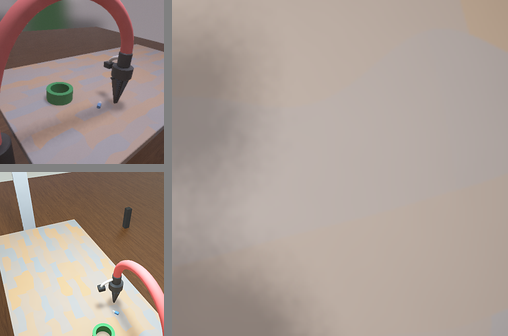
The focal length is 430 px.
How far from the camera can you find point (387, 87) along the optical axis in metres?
0.137

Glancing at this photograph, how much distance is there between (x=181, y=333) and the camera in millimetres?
126

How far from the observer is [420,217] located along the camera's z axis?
0.145 m

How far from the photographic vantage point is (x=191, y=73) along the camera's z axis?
11.9cm
